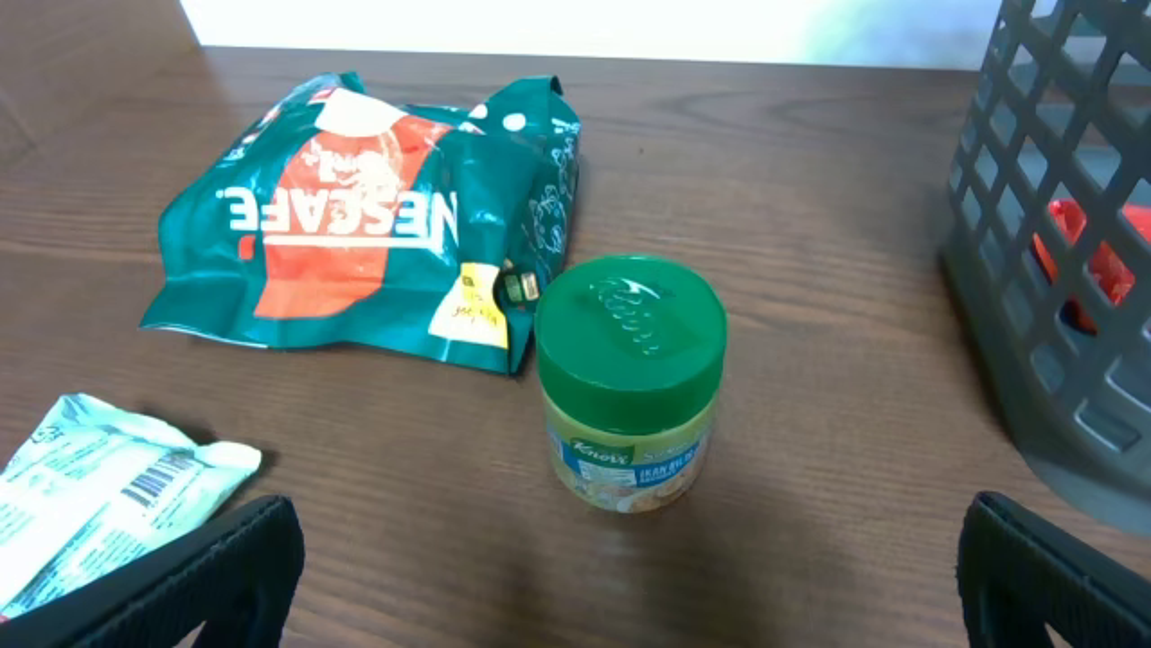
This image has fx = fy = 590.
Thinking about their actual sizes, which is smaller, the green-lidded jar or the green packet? The green-lidded jar
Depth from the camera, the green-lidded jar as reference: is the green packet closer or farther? Farther
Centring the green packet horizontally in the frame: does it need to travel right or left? Right
